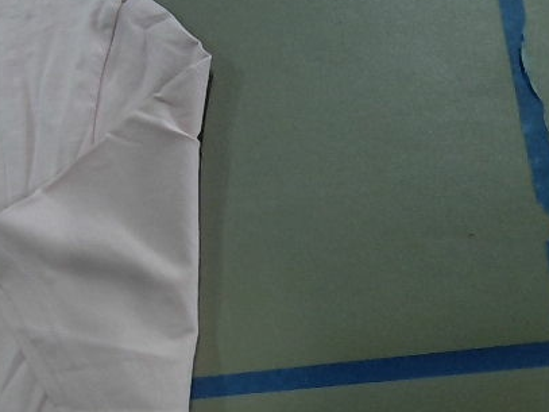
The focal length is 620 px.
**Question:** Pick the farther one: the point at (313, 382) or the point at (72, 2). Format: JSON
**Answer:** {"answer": "point at (72, 2)"}

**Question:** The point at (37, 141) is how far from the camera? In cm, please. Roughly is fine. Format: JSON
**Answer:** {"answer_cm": 33}

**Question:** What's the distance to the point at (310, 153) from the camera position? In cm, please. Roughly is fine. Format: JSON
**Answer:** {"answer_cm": 30}

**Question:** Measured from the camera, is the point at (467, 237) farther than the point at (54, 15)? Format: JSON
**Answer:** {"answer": false}

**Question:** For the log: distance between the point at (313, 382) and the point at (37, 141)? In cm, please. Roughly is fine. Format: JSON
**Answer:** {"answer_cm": 19}

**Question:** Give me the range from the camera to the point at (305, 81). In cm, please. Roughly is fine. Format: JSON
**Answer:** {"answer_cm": 30}

